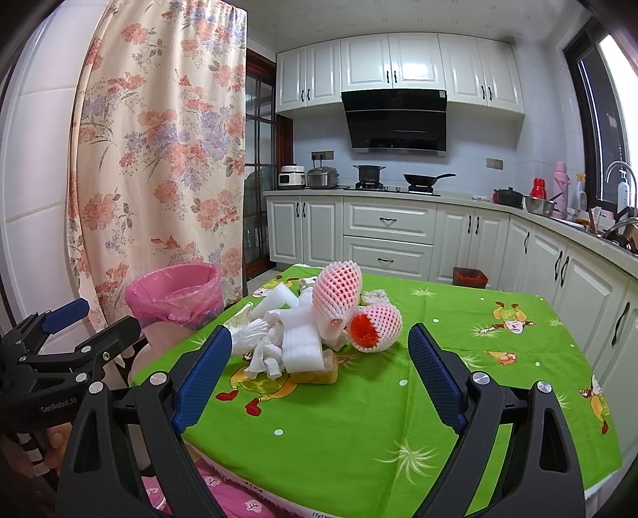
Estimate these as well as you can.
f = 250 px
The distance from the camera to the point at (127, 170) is 0.492 meters.
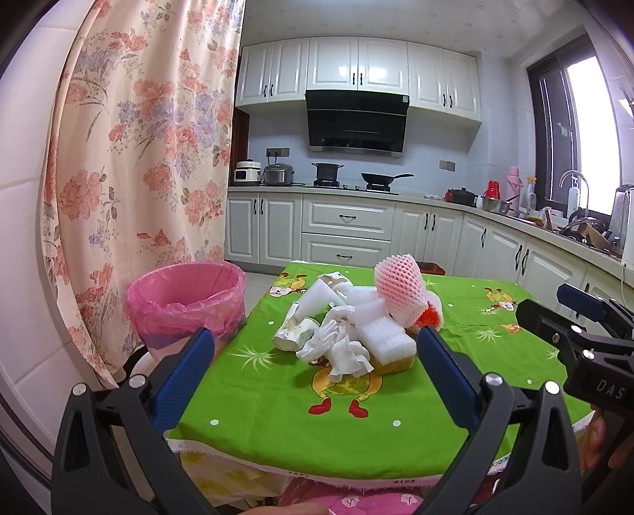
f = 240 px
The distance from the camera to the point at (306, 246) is 2.063 meters.
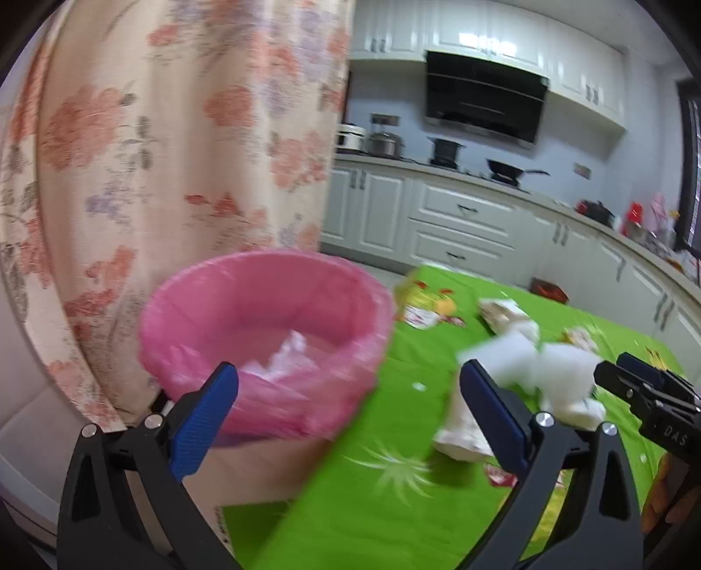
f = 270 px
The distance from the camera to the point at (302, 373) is 0.160 meters.
